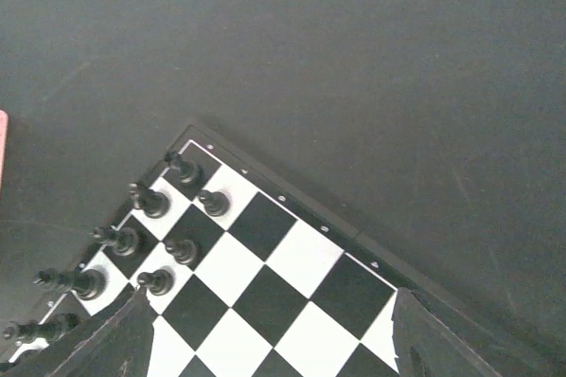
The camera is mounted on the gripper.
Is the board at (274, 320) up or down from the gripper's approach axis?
down

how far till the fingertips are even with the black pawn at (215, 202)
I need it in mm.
125 millimetres

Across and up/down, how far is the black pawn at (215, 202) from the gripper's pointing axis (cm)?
left 3.3 centimetres, then down 3.7 centimetres

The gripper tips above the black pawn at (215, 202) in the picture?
no

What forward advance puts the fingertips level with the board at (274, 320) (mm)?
76 millimetres

